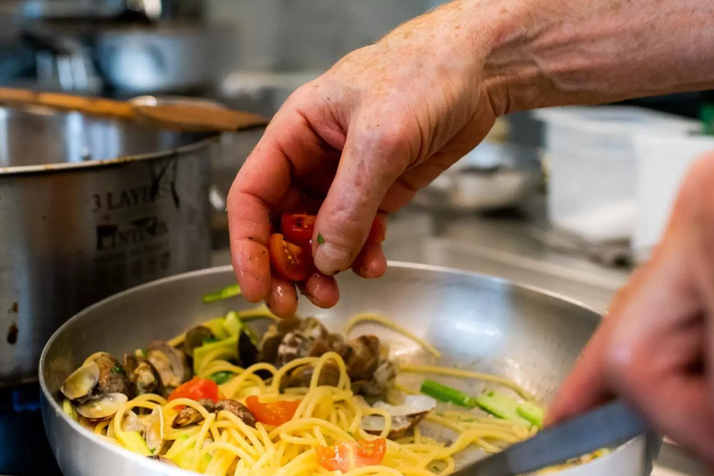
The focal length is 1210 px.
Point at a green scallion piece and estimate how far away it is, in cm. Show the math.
Pixel: (446, 394)
Edges: (420, 385), (475, 405)
Size in pixels = sqrt((475 - 420)**2 + (405 - 385)**2) = 59 px
True size ~ 2.8 cm
Distance from the camera = focal length * true size / size in pixels = 1210 * 2.8 / 59 = 57.4 cm
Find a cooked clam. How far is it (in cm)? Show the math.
Pixel: (399, 416)
Edges: (363, 429), (435, 403)
Size in pixels = sqrt((435 - 363)**2 + (429 - 403)**2) = 77 px
True size ~ 3.6 cm
Distance from the camera = focal length * true size / size in pixels = 1210 * 3.6 / 77 = 56.6 cm
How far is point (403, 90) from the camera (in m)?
0.508
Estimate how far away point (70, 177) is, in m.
0.552
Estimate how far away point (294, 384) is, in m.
0.589
